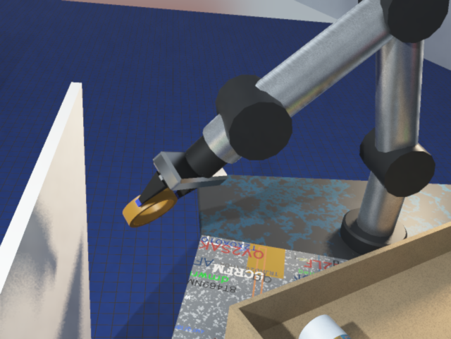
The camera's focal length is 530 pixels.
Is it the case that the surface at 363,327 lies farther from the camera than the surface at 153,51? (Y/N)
N.
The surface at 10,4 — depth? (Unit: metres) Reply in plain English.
In camera coordinates, the surface at 10,4 has a depth of 4.525 m.
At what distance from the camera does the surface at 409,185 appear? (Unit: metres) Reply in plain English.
The photo places the surface at 409,185 at a depth of 0.903 m.
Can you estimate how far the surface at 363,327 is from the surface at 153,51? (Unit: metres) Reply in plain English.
Between the surface at 153,51 and the surface at 363,327, the distance is 3.351 m.
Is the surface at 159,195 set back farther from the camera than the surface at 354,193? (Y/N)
N.
